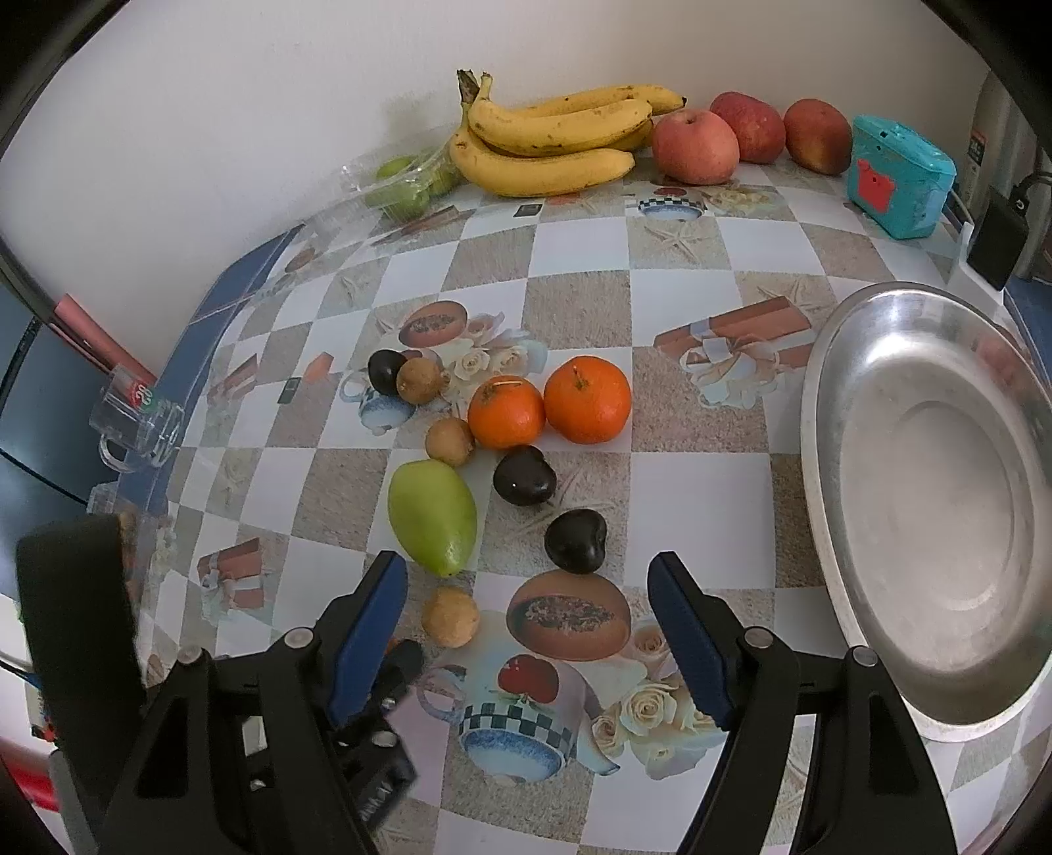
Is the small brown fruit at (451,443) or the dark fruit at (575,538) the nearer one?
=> dark fruit
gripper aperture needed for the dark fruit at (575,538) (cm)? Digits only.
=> 2.4
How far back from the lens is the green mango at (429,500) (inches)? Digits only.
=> 6.4
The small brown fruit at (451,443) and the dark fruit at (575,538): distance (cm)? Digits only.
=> 7.4
